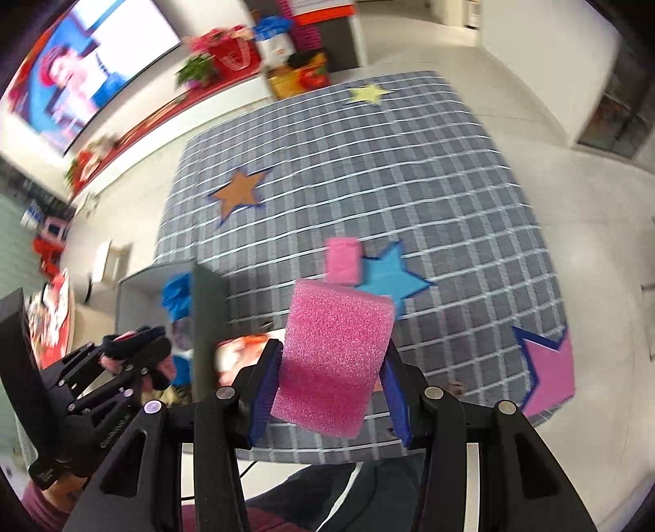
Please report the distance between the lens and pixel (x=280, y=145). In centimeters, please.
48.4 cm
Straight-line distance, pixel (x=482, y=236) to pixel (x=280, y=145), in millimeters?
434 mm
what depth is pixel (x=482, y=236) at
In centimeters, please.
33.8 cm
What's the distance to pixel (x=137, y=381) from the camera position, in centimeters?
13.0 cm
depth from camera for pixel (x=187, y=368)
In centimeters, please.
34.2 cm
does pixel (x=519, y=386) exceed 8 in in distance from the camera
yes
